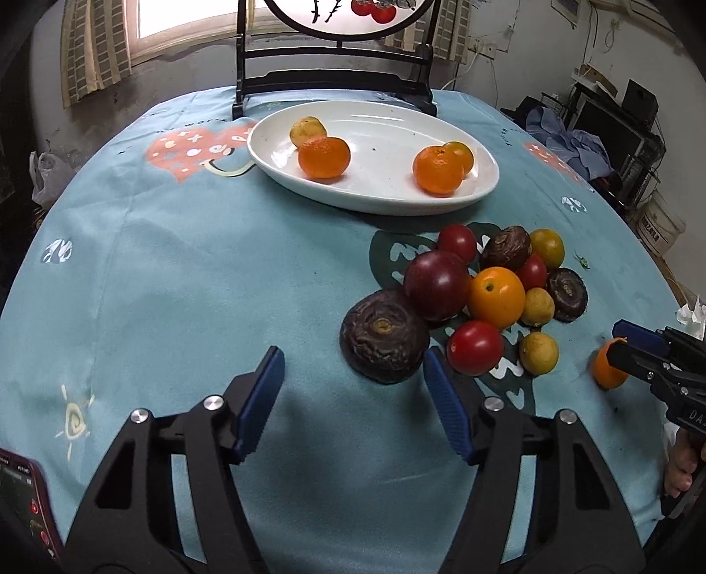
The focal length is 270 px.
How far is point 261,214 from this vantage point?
193 mm

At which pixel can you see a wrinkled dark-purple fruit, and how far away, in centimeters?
[384, 336], 12.4 centimeters

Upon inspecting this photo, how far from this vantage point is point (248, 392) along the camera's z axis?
0.267 ft

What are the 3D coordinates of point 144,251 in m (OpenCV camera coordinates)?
(-0.153, -0.021, 0.156)

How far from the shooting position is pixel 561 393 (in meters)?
0.127

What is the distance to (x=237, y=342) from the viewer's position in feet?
0.429

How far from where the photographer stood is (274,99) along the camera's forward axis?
0.400 meters

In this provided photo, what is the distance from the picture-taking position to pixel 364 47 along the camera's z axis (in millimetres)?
782

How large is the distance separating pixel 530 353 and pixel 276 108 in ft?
1.463

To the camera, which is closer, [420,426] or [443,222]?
[420,426]

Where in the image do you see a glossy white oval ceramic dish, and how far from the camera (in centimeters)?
(380,201), 16.7 centimeters

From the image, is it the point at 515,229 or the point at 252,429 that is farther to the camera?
the point at 515,229

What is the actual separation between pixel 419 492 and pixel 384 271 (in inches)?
5.13

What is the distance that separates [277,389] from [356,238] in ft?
0.383

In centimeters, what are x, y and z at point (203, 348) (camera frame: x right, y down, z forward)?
(-8.0, 3.6, 12.6)

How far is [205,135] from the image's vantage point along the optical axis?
26.8 cm

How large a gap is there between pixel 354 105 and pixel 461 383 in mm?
363

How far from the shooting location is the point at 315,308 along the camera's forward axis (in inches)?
5.93

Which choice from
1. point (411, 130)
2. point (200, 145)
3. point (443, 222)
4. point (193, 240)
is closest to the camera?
point (193, 240)
